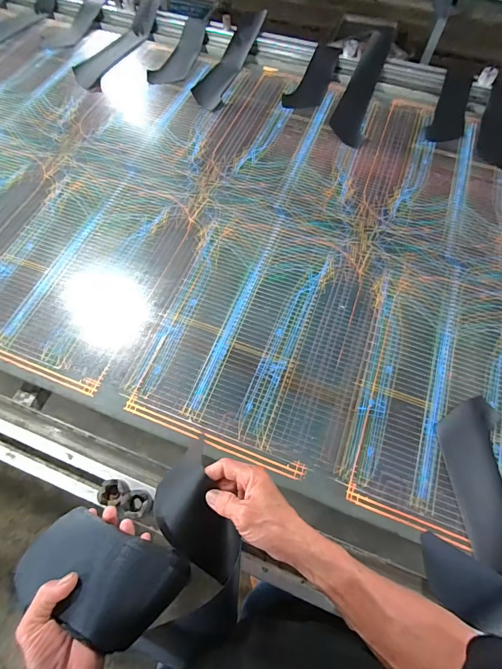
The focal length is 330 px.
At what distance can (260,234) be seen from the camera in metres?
0.704

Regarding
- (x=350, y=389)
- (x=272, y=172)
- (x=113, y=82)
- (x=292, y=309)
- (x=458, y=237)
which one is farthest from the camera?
(x=113, y=82)

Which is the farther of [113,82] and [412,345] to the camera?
[113,82]

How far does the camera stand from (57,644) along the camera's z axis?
30.9 centimetres

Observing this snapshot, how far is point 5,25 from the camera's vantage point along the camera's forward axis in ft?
3.170

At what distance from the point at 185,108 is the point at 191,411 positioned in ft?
2.561

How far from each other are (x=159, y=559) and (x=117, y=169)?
2.556 feet

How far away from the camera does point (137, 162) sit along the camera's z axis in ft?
2.554

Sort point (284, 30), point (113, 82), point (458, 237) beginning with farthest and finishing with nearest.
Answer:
point (284, 30) → point (113, 82) → point (458, 237)

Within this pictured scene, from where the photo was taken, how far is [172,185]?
2.467 feet

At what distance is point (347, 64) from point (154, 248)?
774 millimetres

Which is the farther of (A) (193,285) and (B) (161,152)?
(B) (161,152)

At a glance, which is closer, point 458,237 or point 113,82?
point 458,237

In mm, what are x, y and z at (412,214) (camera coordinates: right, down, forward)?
(359, -266, 733)

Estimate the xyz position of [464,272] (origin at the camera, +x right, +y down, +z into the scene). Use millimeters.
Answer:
(434, -126, 669)

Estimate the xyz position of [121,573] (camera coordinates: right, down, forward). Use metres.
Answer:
(-0.138, 0.254, 0.350)

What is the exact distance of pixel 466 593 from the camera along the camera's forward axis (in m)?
0.437

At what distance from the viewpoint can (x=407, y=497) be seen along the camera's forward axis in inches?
19.74

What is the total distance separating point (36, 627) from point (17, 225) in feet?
2.281

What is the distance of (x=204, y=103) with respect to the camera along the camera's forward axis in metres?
0.862

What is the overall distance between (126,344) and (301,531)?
1.386 feet

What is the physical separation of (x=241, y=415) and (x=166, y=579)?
242mm

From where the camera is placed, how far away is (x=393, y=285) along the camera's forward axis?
2.152 ft
